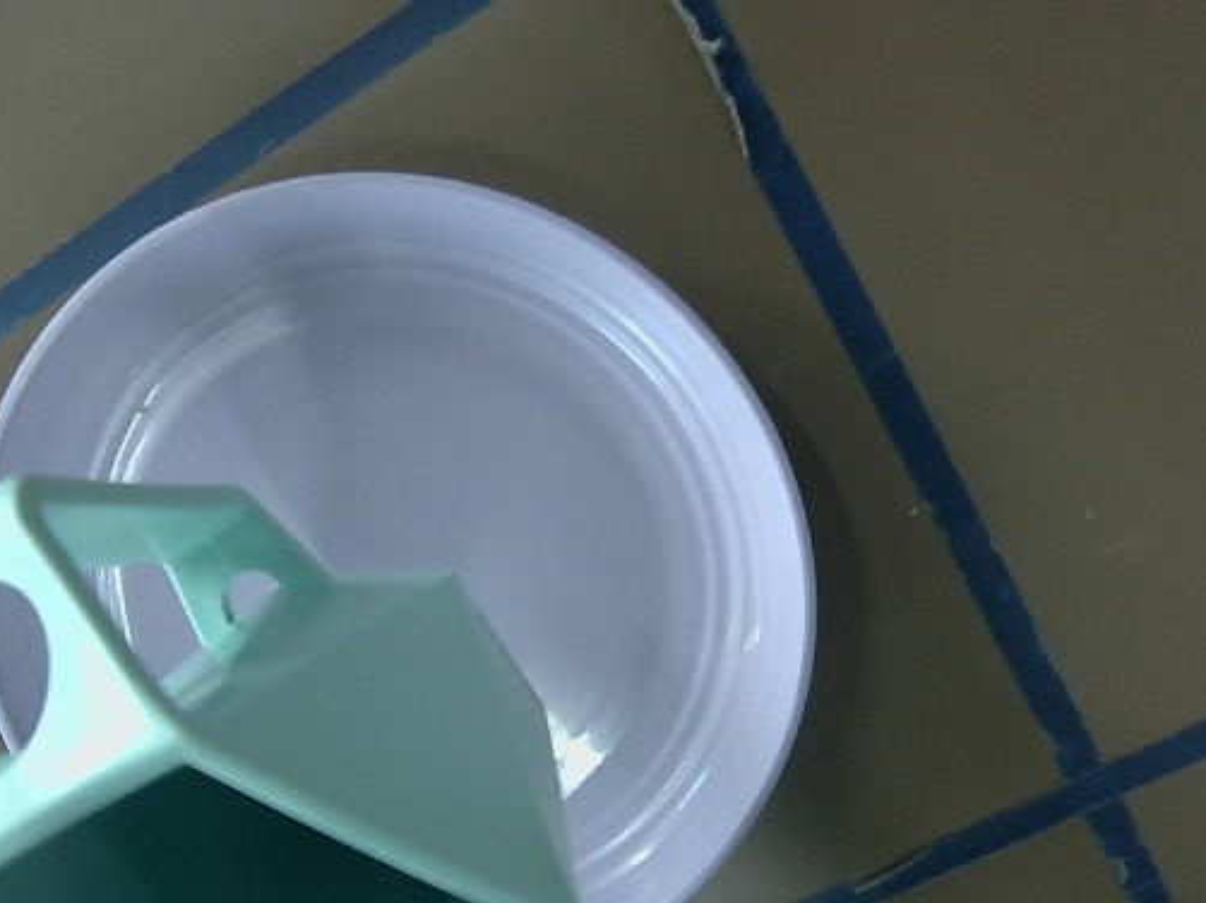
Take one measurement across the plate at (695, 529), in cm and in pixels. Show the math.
Physical size ≈ 18.4 cm
Edges: (128, 250), (799, 712)
Size in the image = √((799 - 128)² + (712 - 250)²) = 815 px
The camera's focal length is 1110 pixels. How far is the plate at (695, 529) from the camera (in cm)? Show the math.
Distance = focal length × physical size / size in the image = 1110 × 18.4 / 815 = 25.1 cm
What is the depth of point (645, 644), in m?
0.269
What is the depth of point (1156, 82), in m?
0.230
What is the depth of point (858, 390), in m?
0.253
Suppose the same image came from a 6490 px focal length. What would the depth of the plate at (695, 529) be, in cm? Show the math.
Distance = focal length × physical size / size in the image = 6490 × 18.4 / 815 = 146.5 cm
